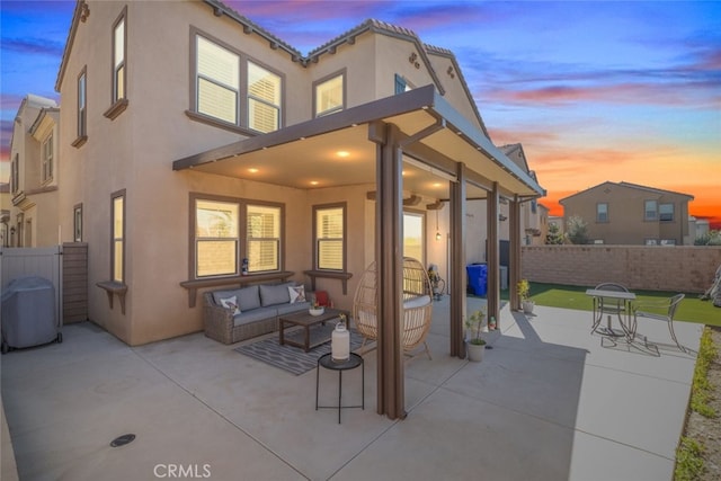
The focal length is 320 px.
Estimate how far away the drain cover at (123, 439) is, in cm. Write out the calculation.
Opposite edges: (109, 444), (136, 436)
True size ~ 24.3 cm
Apparent size = sqrt((136 - 109)**2 + (444 - 436)**2) = 28 px
Depth = focal length * true size / apparent size = 320 * 24.3 / 28 = 277.7 cm
